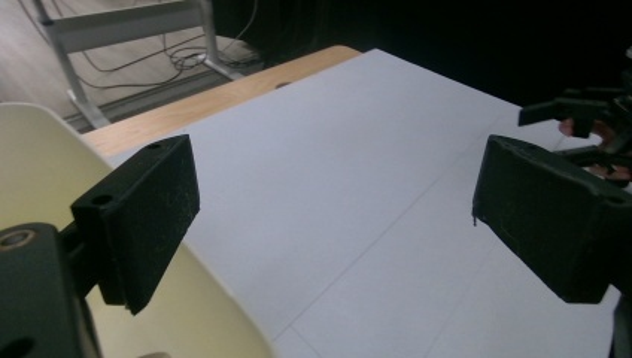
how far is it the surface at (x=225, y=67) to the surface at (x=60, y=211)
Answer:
That's roughly 192.5 centimetres.
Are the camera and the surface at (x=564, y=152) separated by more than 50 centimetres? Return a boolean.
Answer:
False
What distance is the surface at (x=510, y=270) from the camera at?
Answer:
It's about 31.6 centimetres away.
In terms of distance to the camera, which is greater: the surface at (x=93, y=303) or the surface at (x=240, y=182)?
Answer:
The surface at (x=240, y=182) is more distant.
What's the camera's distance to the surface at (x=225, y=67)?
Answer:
Around 200.3 centimetres.
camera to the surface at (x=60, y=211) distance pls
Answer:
Looks like 25.2 centimetres.
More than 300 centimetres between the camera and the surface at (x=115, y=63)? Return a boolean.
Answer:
False
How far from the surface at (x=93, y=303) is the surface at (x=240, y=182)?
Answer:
17.5 centimetres or so.
